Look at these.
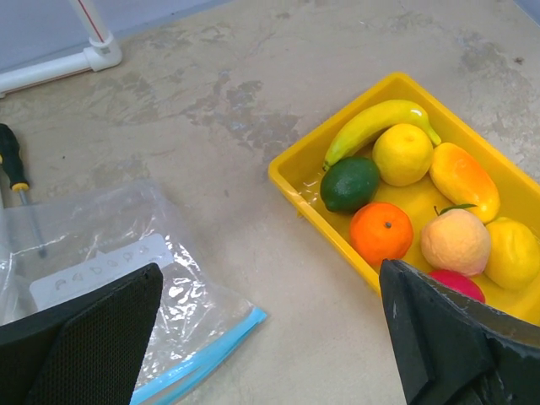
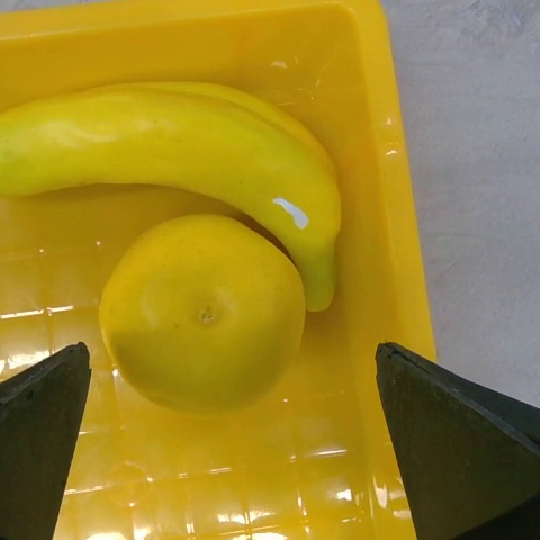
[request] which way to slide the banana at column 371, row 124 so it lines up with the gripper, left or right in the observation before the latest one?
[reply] left
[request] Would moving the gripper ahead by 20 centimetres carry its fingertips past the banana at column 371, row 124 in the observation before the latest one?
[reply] no
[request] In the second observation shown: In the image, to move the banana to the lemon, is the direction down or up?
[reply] down
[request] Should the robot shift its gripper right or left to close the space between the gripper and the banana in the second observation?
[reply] left
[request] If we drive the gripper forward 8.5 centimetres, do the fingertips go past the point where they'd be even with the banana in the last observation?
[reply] yes
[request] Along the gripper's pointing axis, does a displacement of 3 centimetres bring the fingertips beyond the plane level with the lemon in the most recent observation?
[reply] yes
